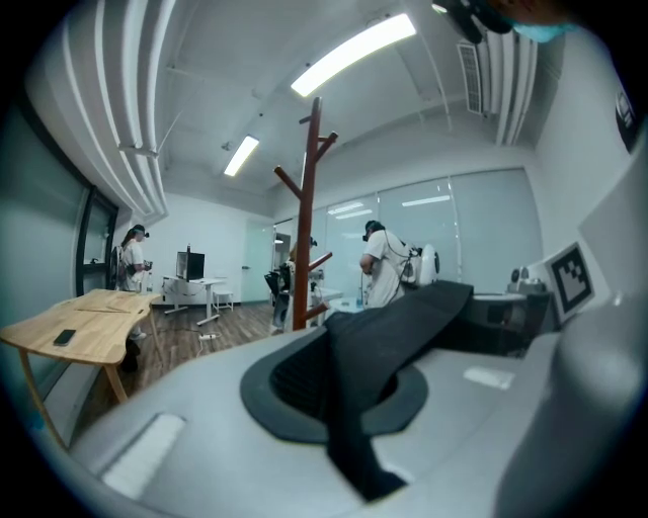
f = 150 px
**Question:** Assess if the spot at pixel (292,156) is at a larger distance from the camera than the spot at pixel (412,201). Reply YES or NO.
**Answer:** YES

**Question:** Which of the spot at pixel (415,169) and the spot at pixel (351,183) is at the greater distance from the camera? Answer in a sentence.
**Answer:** Of the spot at pixel (415,169) and the spot at pixel (351,183), the one sitting further away is the spot at pixel (351,183).

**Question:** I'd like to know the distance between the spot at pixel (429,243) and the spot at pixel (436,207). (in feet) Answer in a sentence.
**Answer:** The distance of the spot at pixel (429,243) from the spot at pixel (436,207) is about 1.7 ft.

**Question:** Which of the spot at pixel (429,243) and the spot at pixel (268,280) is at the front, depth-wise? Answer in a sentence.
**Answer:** Measured from the camera, the closer of the spot at pixel (429,243) and the spot at pixel (268,280) is the spot at pixel (429,243).

